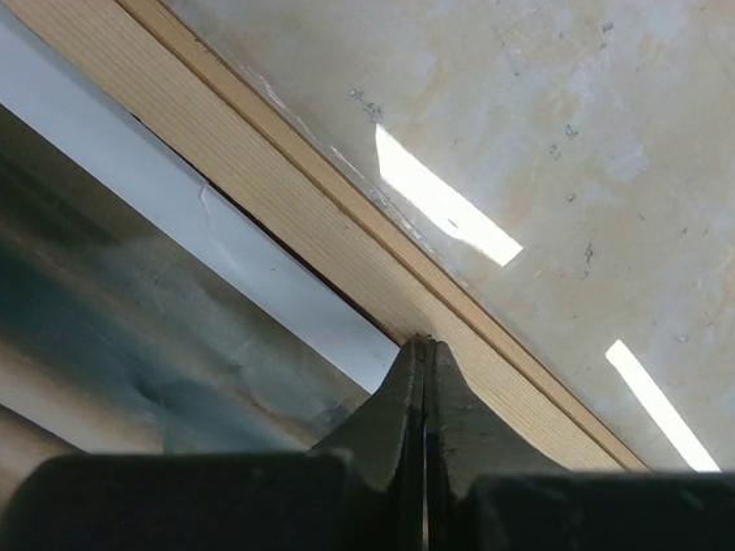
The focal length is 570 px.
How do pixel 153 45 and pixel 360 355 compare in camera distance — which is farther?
pixel 360 355

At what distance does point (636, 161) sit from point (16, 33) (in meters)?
0.158

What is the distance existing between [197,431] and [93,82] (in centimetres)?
9.4

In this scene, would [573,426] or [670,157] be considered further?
[573,426]

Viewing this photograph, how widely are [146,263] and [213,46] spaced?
5.4 centimetres

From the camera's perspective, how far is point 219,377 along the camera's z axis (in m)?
0.160

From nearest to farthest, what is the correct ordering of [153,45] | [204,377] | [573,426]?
[153,45]
[204,377]
[573,426]

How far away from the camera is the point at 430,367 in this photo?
122 mm

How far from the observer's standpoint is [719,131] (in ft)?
0.527

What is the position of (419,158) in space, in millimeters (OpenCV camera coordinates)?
(14, -31, 151)

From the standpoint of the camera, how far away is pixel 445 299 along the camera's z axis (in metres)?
0.163

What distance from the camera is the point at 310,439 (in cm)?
17.1

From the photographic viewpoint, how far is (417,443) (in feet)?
0.281

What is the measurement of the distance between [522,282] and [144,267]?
0.105m

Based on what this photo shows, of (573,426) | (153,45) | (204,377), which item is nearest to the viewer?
(153,45)

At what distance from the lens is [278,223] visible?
14.5 centimetres

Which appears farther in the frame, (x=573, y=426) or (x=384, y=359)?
(x=573, y=426)

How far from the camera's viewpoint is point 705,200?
0.168m

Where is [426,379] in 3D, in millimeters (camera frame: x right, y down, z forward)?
(12, 21, 114)

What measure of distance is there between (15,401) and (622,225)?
176mm

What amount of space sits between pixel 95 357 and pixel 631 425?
0.175m

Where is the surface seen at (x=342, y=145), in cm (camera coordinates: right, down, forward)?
(-0.6, -3.3, 14.7)

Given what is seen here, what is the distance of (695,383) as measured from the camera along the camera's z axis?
19.4 centimetres
